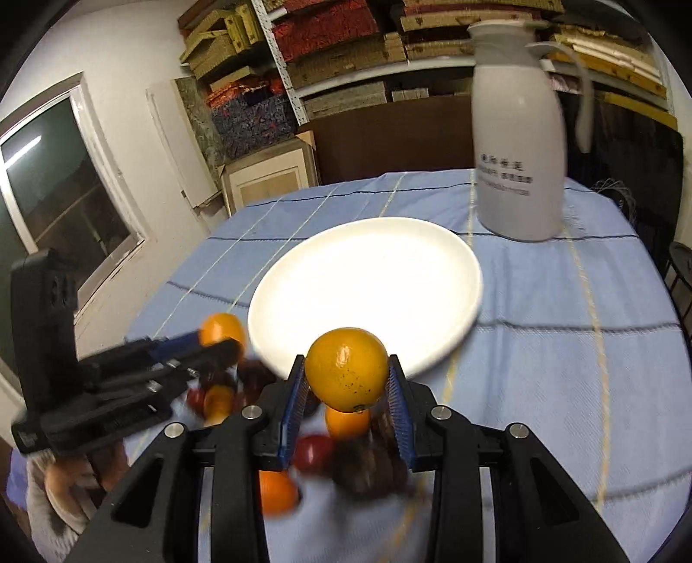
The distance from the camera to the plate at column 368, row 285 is 12.7 inches.
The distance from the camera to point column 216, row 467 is 2.1 inches.
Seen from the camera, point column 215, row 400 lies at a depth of 8.6 inches.
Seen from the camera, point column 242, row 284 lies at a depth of 16.3 inches.
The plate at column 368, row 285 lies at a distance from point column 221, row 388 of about 8.0 inches.
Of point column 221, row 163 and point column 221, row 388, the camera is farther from point column 221, row 163.
